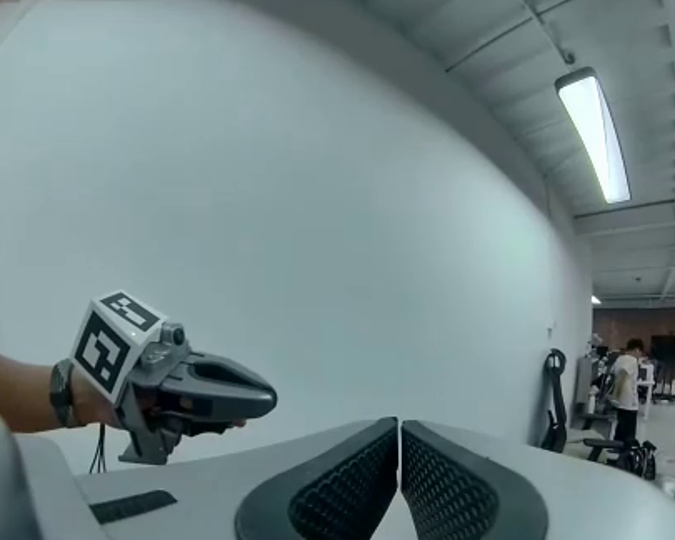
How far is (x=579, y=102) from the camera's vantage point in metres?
0.67

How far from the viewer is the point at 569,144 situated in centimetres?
125.2

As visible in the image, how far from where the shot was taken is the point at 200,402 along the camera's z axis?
205 mm

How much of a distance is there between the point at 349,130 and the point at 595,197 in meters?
2.59

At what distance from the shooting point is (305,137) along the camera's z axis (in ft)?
2.42

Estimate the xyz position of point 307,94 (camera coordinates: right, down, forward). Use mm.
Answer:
(-117, -563, 751)

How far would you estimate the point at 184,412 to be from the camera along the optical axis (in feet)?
0.67

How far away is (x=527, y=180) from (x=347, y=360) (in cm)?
179.0

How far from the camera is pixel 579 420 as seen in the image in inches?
47.71

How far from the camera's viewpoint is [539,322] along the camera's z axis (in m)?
1.34

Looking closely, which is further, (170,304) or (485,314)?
(485,314)

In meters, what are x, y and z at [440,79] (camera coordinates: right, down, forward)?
(0.484, -1.027, 1.097)

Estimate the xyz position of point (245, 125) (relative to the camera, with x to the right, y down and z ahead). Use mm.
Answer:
(-262, -393, 661)

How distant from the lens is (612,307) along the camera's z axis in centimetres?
335.2

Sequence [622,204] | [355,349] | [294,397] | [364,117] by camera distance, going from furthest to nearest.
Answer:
[622,204] > [364,117] > [355,349] > [294,397]

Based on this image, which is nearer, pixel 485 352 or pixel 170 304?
pixel 170 304

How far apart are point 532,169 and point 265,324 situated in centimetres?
213.3

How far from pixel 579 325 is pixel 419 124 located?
273.6 cm

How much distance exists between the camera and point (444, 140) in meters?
1.03

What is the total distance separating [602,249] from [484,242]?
3454 millimetres

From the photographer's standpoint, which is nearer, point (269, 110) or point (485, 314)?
point (269, 110)

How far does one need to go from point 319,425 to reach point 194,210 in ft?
2.10

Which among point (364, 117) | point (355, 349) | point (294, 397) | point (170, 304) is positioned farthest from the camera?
point (364, 117)
